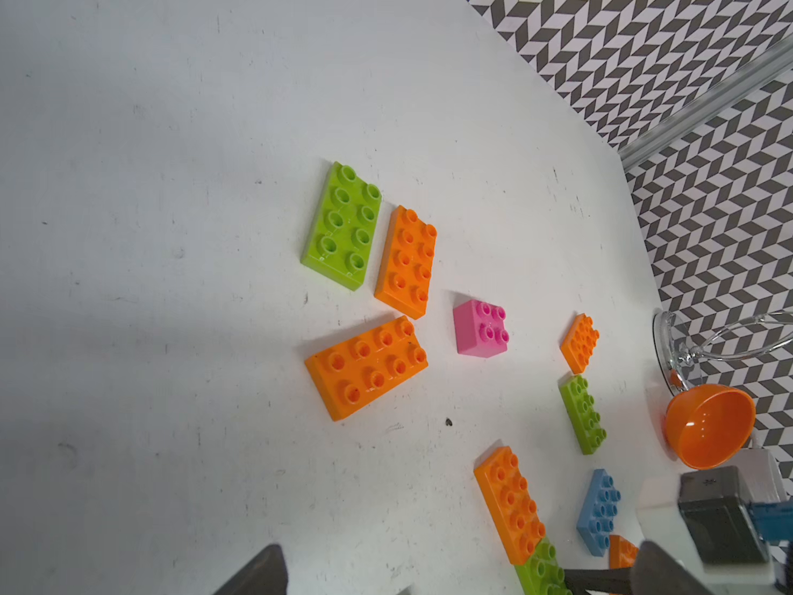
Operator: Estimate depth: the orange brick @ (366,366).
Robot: 7.4 in.
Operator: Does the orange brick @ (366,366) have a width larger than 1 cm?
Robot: Yes.
